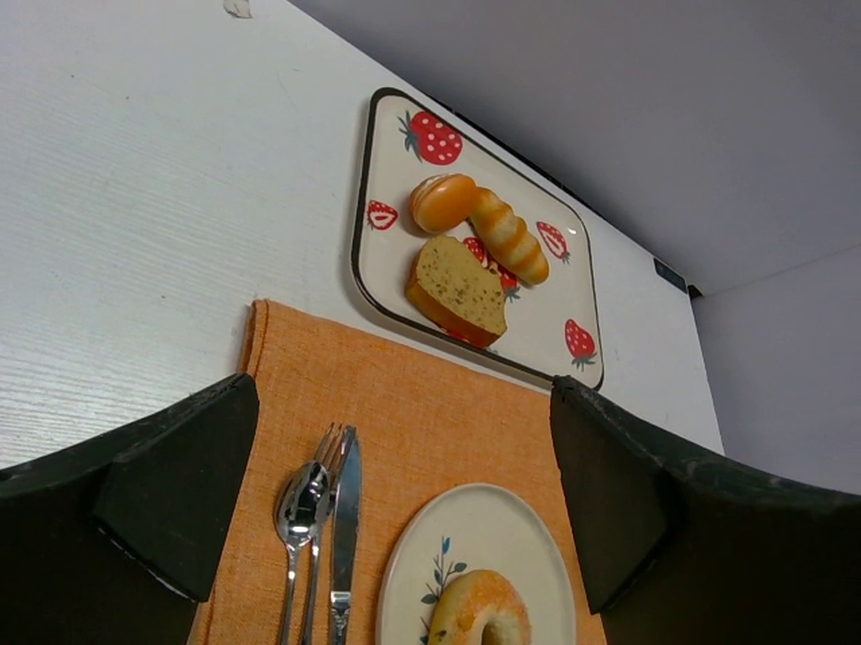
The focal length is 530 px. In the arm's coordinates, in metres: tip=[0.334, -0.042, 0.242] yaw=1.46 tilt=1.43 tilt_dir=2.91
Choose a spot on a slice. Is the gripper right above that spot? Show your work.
Slice: pixel (452, 289)
Spot straight below the gripper: (163, 497)
Gap right in the picture: about 0.196 m
Gap up in the picture: about 0.206 m
Picture right, in the arm's axes = (cos(yaw), sin(yaw)) = (cos(1.46), sin(1.46)) = (0.111, 0.994)
Picture up, in the arm's axes = (-sin(yaw), cos(yaw)) = (-0.994, 0.111)
Move = gap right * picture right + gap up * picture up = 0.196 * (0.111, 0.994) + 0.206 * (-0.994, 0.111) = (-0.183, 0.218) m
Goal = tip + move = (0.334, -0.042) + (-0.183, 0.218) = (0.151, 0.176) m
Length of the move = sqrt((-0.183)^2 + 0.218^2) = 0.285 m
Lined up (within 0.02 m)? 0.285 >= 0.02, so no
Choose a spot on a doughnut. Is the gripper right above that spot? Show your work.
Doughnut: pixel (479, 610)
Spot straight below the gripper: (163, 497)
Gap right in the picture: about 0.211 m
Gap up in the picture: about -0.054 m
Picture right, in the arm's axes = (cos(yaw), sin(yaw)) = (cos(1.46), sin(1.46)) = (0.111, 0.994)
Picture up, in the arm's axes = (-sin(yaw), cos(yaw)) = (-0.994, 0.111)
Move = gap right * picture right + gap up * picture up = 0.211 * (0.111, 0.994) + (-0.054) * (-0.994, 0.111) = (0.077, 0.204) m
Goal = tip + move = (0.334, -0.042) + (0.077, 0.204) = (0.411, 0.162) m
Length of the move = sqrt(0.077^2 + 0.204^2) = 0.218 m
Lined up (within 0.02 m)? 0.218 >= 0.02, so no
